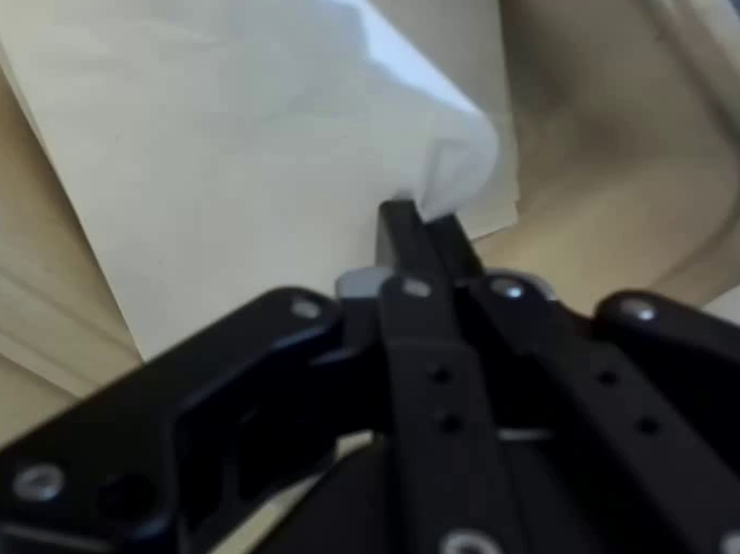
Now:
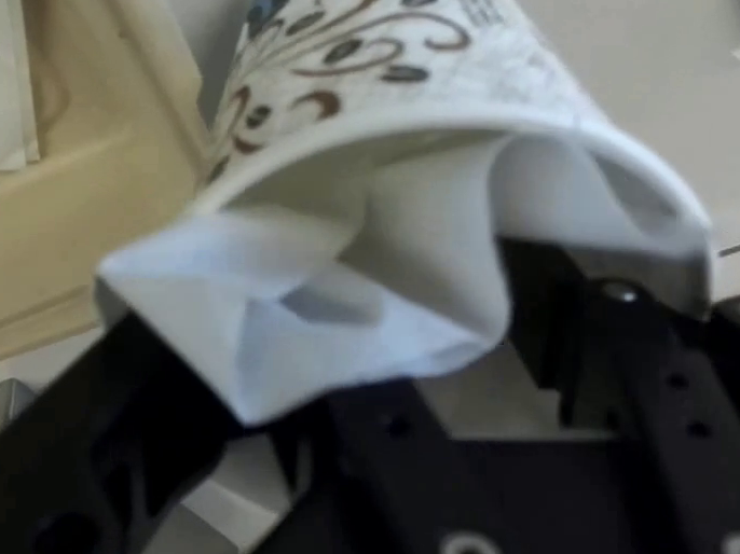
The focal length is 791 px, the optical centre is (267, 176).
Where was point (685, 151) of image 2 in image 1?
out of view
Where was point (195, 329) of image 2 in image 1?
moved
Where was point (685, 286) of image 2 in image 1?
moved
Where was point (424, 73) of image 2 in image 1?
out of view
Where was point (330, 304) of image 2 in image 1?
moved
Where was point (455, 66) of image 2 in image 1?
out of view
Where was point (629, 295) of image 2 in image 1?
on the gripper
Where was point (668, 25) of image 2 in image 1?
out of view
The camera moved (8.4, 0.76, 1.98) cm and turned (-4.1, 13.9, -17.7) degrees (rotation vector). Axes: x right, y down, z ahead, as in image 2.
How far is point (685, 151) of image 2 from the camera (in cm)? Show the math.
Same point in image 1: out of view, so can't triangulate
Depth by eye ~ 27.4 cm
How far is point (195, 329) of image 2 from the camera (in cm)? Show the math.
Same point in image 1: it moved, so can't triangulate
Depth by eye ~ 10.0 cm
